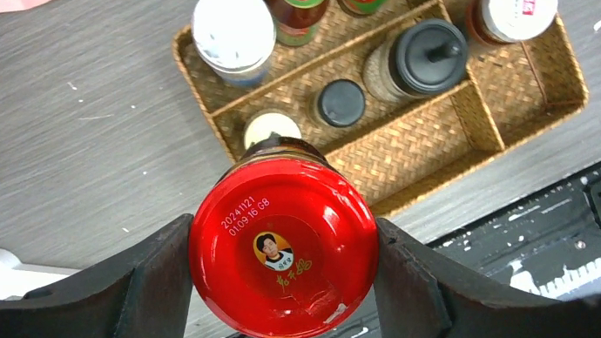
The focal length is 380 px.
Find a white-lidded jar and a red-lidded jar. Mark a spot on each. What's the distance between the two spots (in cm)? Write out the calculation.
White-lidded jar: pixel (232, 27), depth ≈ 26.0 cm
Red-lidded jar: pixel (284, 238), depth ≈ 12.5 cm
Gap across the image ≈ 12.9 cm
Depth gap = 26.0 - 12.5 = 13.5 cm
Distance = √(gap across the image² + depth gap²) = √(12.9² + 13.5²) = 18.7 cm
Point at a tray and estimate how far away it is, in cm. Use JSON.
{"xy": [415, 145], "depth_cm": 43.4}
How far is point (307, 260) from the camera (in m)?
0.126
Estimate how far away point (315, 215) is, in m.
0.122
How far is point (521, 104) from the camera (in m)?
0.434
